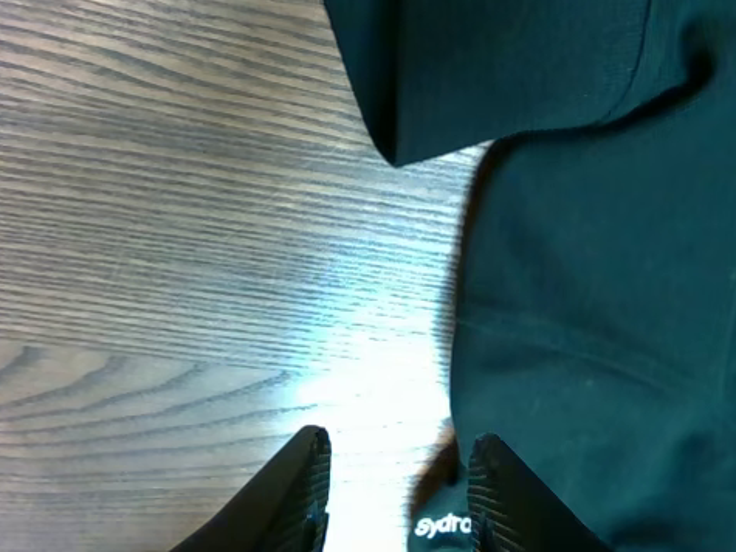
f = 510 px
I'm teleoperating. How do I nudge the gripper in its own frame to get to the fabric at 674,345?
right by 0.111 m, down by 0.043 m and forward by 0.100 m
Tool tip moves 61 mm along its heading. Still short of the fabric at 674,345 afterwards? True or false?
true
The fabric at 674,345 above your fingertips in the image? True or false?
true
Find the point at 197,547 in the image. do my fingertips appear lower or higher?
higher
